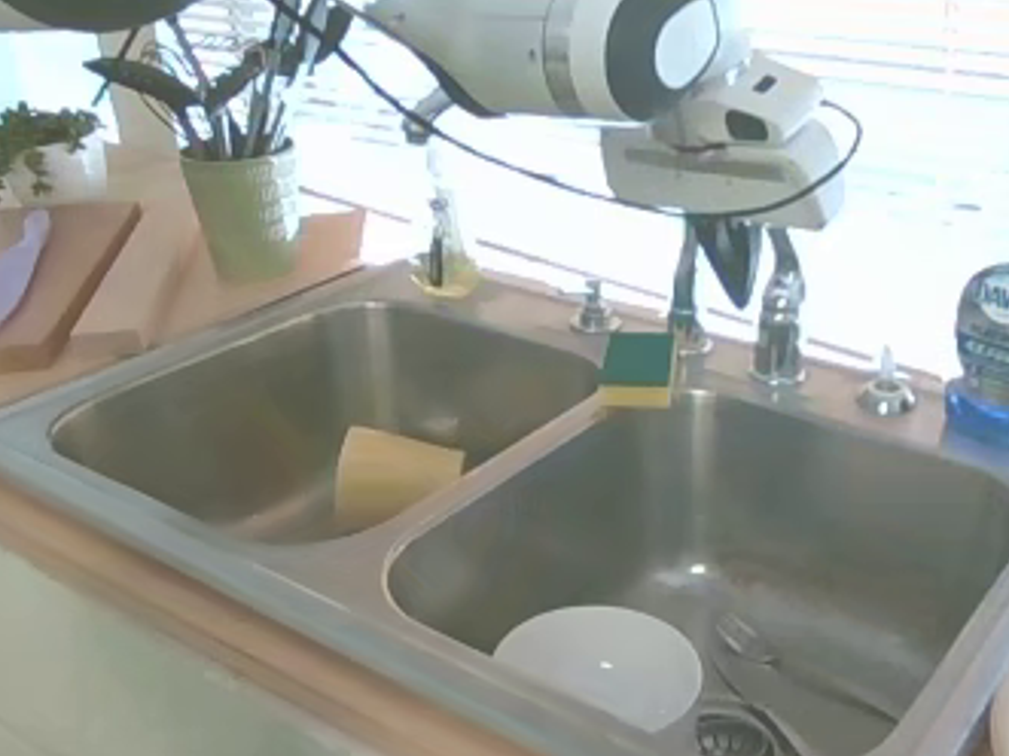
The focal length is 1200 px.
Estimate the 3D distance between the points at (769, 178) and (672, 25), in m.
0.161
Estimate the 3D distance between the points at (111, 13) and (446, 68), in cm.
38.9
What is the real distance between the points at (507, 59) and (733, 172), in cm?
19.7
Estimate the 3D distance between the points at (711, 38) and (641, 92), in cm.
7.2
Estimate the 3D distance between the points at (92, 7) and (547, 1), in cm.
38.4
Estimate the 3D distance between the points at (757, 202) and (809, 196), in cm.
5.0
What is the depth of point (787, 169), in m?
0.817
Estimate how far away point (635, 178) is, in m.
0.926
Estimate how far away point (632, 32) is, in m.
0.704
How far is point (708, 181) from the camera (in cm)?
88.0
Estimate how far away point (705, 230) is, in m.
0.925
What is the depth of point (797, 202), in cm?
84.0
